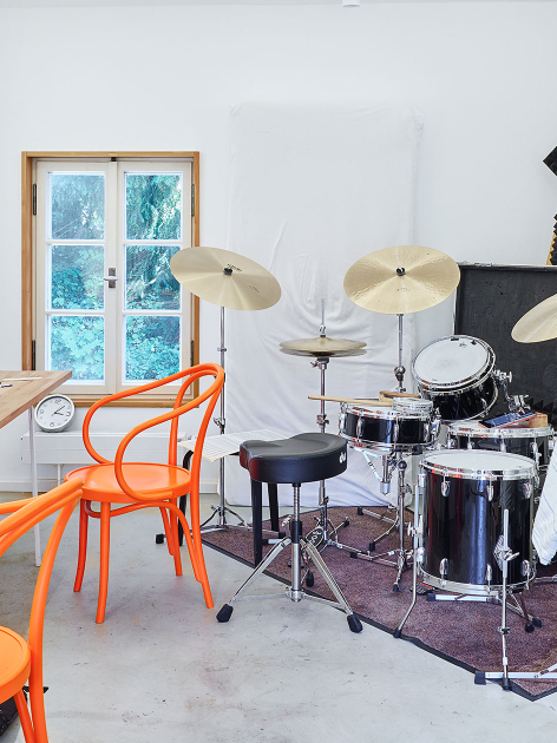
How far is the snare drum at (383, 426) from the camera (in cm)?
378.9
